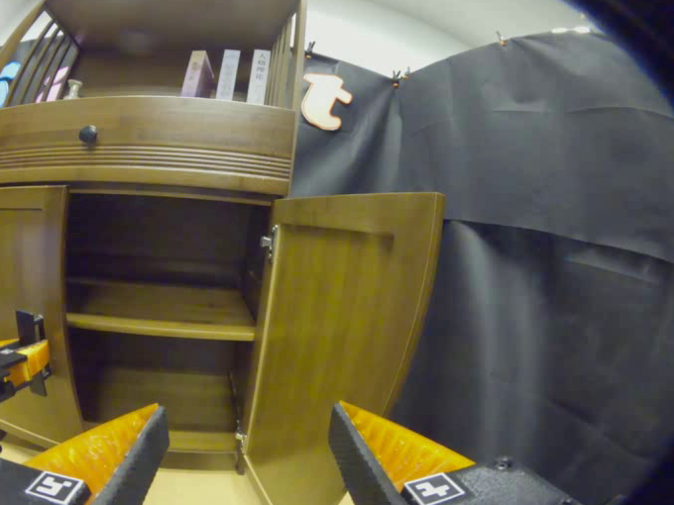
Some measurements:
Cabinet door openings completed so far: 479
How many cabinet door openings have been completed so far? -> 479 door openings
What's the distance from my viewpoint to the bare inner shelf at (164, 315)? A rough figure will do. -> around 44 centimetres
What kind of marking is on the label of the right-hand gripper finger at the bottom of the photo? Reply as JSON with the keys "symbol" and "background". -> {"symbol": "white cross-like shape", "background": "black"}
How far apart are the point at (129, 147) and the bare inner shelf at (164, 315) in real space, point to point? A rough figure will do. -> around 30 centimetres
Say which is nearer to the lens: point (462, 384) or the point at (129, 147). -> the point at (129, 147)
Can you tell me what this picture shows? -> A robot gripper with orange-padded fingers faces a brown wooden cabinet whose lower doors stand open, with dark sheeting hanging beside it.
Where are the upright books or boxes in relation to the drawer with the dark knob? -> They are standing on the shelf just above the drawer.
